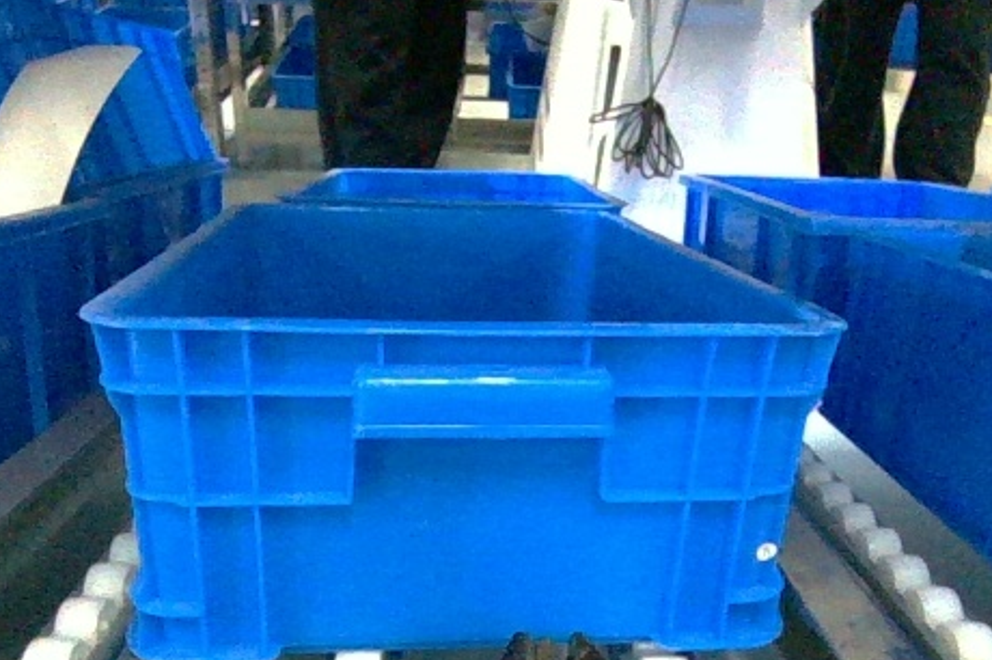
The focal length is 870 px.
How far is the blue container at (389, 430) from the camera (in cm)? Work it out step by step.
Actual size ≈ 29.3 cm
Opposite edges: (123, 439), (804, 416)
Size in pixels = √((804 - 123)² + (439 - 416)²) = 681 px
Depth = focal length · actual size / size in pixels = 870 · 29.3 / 681 = 37.4 cm
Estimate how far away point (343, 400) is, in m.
0.355
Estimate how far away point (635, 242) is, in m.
0.660
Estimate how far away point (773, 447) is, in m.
0.389
